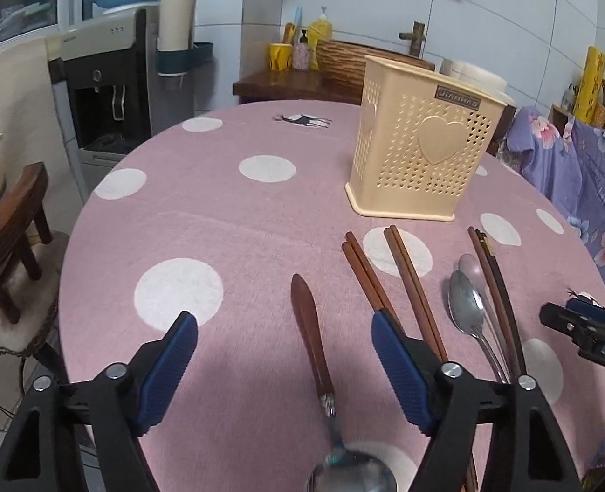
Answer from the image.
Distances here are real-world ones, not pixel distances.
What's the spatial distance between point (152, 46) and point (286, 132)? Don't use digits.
Eighteen inches
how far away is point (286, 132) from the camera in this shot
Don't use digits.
Seventeen inches
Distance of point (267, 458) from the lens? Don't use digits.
Five inches
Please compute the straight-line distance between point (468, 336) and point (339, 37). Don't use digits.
Forty-five inches
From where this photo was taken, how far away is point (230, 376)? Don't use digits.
Six inches
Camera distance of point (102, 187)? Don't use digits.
Eleven inches
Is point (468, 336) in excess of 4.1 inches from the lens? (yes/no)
Yes
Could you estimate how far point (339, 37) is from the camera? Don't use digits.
Thirty-six inches
